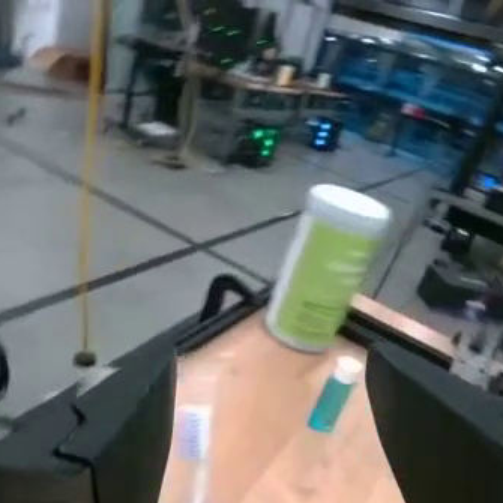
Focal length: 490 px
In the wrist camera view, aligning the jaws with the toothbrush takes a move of 2.5 cm left and 10.8 cm down.
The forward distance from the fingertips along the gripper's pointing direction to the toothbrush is 11.3 cm.
